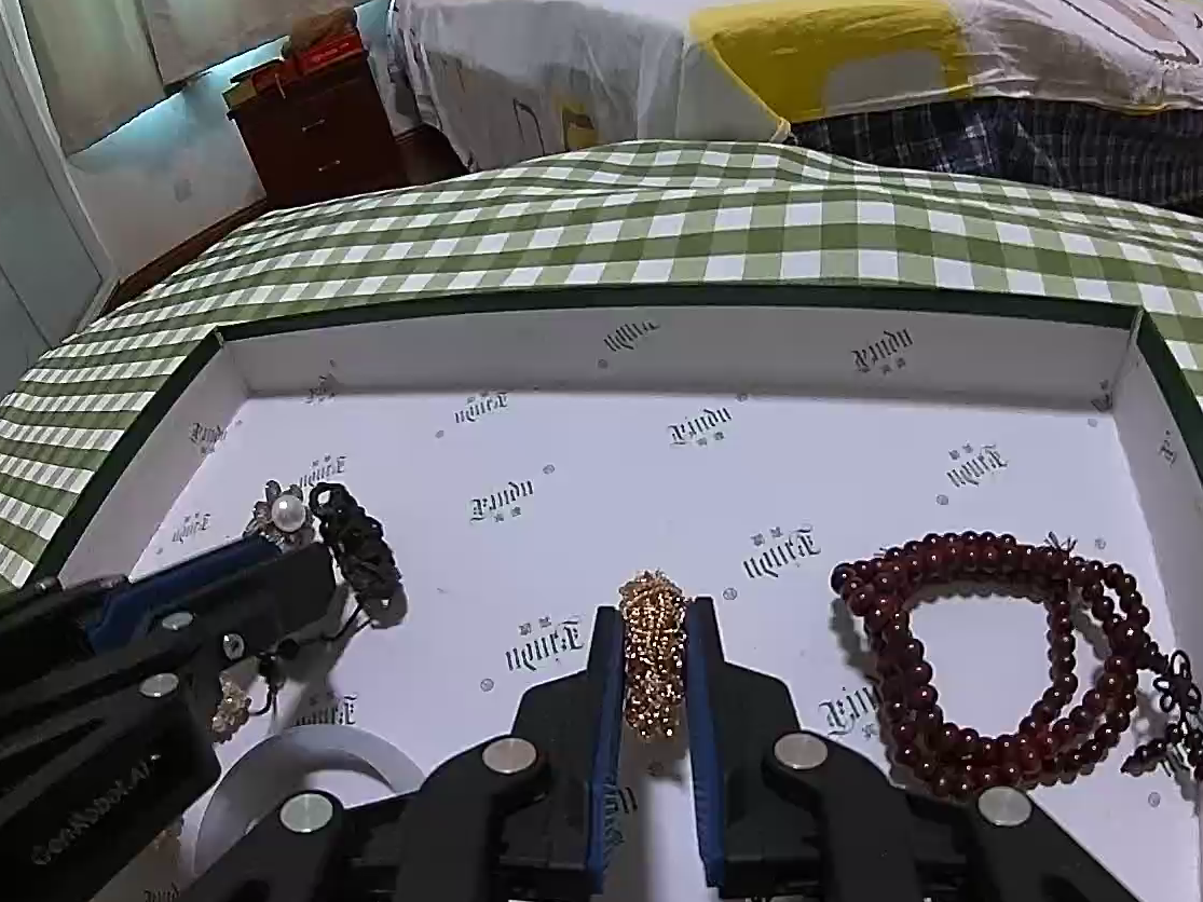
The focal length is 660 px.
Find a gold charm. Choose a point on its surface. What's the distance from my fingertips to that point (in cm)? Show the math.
Where the fingertips would meet: at (655, 646), depth: about 12.9 cm
Gold charm: at (651, 607), depth: about 12.5 cm
Forward = object depth - fingertip depth = 12.5 - 12.9 = -0.4 cm
Right of the fingertips: about -0.1 cm
Down from the fingertips: about -0.9 cm
Straight-line distance = sqrt(forward^2 + right^2 + down^2) = sqrt((-0.4)^2 + (-0.1)^2 + (-0.9)^2) = 1.0 cm
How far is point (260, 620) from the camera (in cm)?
12.2
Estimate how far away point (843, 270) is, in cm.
22.6
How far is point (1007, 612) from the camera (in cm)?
13.1
